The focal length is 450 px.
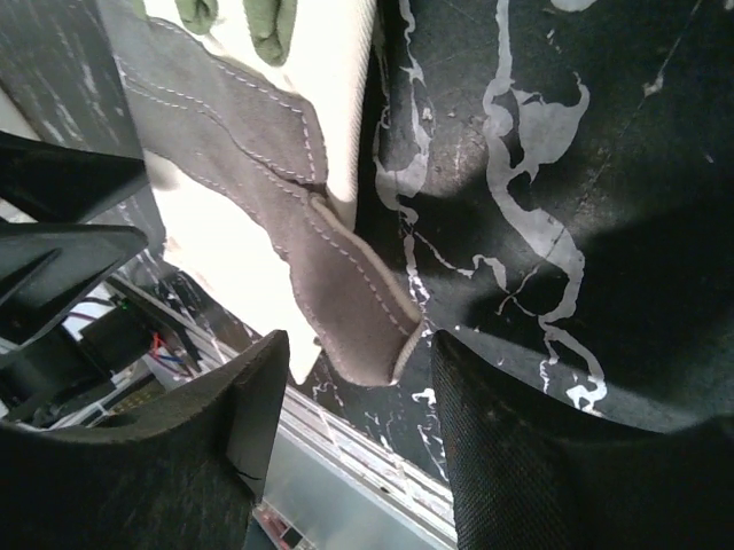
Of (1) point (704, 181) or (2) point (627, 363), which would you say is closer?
(1) point (704, 181)

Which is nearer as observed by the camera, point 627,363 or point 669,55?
point 669,55

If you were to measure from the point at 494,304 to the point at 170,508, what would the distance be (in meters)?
0.10

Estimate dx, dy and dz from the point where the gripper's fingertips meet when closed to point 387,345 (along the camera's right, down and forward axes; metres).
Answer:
(0.008, -0.002, -0.027)

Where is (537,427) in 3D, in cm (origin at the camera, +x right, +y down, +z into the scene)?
(2.6, 2.3, 6.9)

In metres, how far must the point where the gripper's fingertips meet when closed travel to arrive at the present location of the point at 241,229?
0.09

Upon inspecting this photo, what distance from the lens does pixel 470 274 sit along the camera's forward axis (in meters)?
0.14

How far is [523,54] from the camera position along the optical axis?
9.0cm

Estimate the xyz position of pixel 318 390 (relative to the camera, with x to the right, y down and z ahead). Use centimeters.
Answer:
(-3.2, 7.1, 29.1)

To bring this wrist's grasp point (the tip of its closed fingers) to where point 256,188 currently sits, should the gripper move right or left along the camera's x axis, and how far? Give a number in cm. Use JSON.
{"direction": "left", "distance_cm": 4.1}

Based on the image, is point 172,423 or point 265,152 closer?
point 172,423

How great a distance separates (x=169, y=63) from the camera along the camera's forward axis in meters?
0.16

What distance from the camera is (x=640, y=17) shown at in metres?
0.07

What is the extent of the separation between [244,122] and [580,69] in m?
0.10

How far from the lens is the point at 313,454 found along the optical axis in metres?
0.38

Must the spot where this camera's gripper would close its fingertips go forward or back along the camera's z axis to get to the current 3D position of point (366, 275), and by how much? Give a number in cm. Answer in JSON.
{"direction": "back", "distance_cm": 1.9}

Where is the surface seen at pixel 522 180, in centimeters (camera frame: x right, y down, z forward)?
(3.7, -2.4, 10.7)

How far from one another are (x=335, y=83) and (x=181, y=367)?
497 mm

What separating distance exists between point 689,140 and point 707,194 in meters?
0.01

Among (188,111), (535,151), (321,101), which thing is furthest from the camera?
(188,111)

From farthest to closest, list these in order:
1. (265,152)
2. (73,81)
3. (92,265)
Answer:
(73,81) → (92,265) → (265,152)

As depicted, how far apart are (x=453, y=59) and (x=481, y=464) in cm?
8.8

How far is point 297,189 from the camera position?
6.05 inches

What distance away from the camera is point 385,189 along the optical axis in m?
0.14

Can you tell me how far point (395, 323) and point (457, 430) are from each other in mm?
31

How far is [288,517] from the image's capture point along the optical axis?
0.76 meters

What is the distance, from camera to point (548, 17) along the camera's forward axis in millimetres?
83
